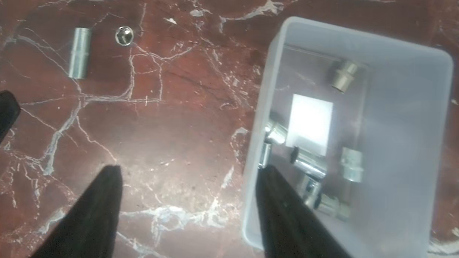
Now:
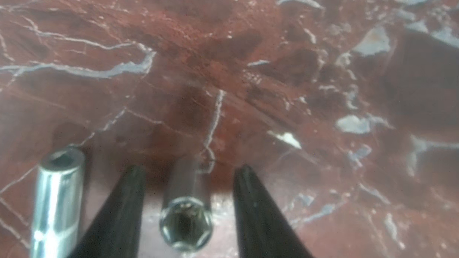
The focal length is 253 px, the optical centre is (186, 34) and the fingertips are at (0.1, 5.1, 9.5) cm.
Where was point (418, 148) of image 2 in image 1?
[222, 21]
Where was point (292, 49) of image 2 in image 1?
out of view
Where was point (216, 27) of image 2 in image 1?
out of view
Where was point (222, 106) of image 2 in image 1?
[146, 9]
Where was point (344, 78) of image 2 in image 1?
out of view
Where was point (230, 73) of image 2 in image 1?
out of view
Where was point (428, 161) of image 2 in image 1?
[227, 26]
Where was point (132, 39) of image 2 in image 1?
out of view
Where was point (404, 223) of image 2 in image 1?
[220, 53]
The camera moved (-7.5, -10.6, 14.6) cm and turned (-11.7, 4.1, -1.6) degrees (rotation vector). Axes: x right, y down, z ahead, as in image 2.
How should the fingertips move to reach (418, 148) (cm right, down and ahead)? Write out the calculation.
Same point in image 1: (222, 21)
Lens distortion: small
With the camera's turn undone = (222, 21) rotated by (11.7, -4.1, 1.6) degrees = (206, -31)
Disparity in x = 206 - 418 = -212 px
Pixels from centre = 206 - 186 = 20 px
Depth = (focal length * move right - pixels from centre * move ahead) / disparity = (253 * (-7.5) - 20 * 14.6) / (-212) = (-1897.5 - 292) / (-212) = -2189.5 / (-212) = 10.3 cm
Right of the camera ~ 9.5 cm
Down from the camera ~ 4.3 cm
From the fingertips = (right, down, depth) - fingertips = (9.5, 4.3, 10.3) - (0.1, 5.1, 9.5) = (9.4, -0.8, 0.8) cm
Between the fingers? no
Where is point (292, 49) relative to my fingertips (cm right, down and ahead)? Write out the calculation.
Same point in image 1: out of view, so can't triangulate
Depth ~ 10.1 cm
Right of the camera = (x - centre x) * depth / focal length = (292 - 186) * 10.1 / 253 = 4.2 cm
Down from the camera = (y - centre y) * depth / focal length = (49 - 34) * 10.1 / 253 = 0.6 cm
From the fingertips = (right, down, depth) - fingertips = (4.2, 0.6, 10.1) - (0.1, 5.1, 9.5) = (4.1, -4.5, 0.6) cm
Between the fingers? no
